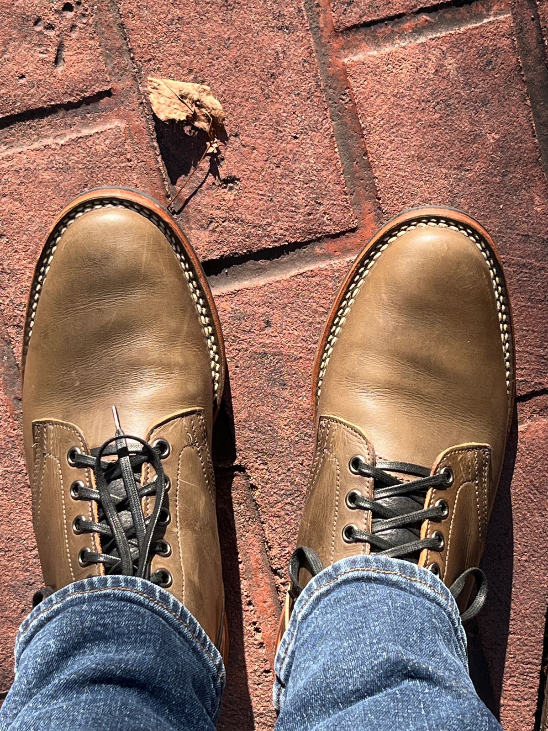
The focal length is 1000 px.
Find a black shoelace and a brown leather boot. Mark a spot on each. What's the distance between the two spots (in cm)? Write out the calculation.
Black shoelace: pixel (122, 506), depth ≈ 51.7 cm
Brown leather boot: pixel (154, 386), depth ≈ 54.1 cm
Gap in the image plane ≈ 6.3 cm
Depth gap = 54.1 − 51.7 = 2.4 cm
Total distance = √(gap in the image plane² + depth gap²) = √(6.3² + 2.4²) = 6.7 cm
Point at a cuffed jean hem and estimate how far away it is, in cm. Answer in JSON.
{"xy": [131, 596], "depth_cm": 47.6}
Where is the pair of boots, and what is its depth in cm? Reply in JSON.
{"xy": [172, 389], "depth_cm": 54.0}
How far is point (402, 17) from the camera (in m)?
0.551
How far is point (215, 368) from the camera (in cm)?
55.6
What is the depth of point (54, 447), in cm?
53.5
